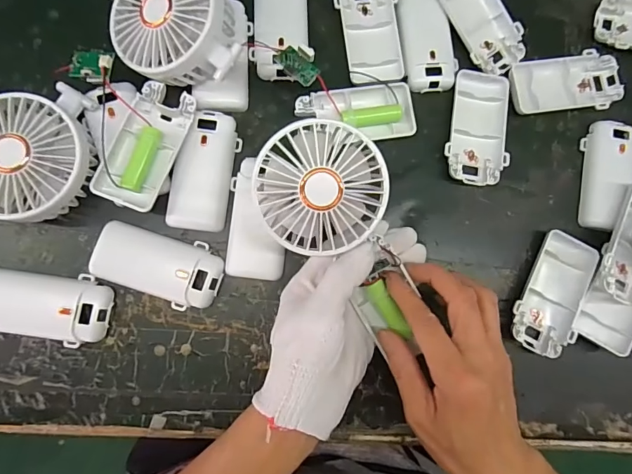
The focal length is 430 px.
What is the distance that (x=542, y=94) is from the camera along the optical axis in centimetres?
35.4

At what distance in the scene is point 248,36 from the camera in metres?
0.351

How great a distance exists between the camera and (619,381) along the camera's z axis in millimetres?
346

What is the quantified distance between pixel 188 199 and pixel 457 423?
239 mm

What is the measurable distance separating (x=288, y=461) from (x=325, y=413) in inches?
1.44

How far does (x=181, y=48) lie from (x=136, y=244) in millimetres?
148

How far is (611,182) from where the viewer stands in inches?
13.64

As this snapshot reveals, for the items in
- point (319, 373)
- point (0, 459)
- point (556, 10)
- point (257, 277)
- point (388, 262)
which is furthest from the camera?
point (0, 459)

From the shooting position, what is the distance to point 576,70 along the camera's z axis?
0.362 m

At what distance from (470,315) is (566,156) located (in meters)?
0.190

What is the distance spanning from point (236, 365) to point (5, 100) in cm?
24.6

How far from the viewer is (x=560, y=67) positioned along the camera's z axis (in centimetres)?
35.7

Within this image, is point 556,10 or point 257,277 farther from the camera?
point 556,10

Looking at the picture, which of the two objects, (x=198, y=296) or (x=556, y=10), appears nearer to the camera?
(x=198, y=296)

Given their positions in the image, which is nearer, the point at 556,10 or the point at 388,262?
the point at 388,262

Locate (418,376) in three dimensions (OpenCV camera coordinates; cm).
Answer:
(6.6, 8.9, 28.1)

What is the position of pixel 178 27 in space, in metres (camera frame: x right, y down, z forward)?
(-0.096, -0.148, 0.296)

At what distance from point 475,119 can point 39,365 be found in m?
0.383

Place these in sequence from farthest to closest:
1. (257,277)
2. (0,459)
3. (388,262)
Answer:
(0,459) → (257,277) → (388,262)

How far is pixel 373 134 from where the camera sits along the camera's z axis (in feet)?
1.122

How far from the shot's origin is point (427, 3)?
35.0cm

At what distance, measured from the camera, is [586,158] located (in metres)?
0.359

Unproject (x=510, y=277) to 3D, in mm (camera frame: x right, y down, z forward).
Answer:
(158, 33, 347)
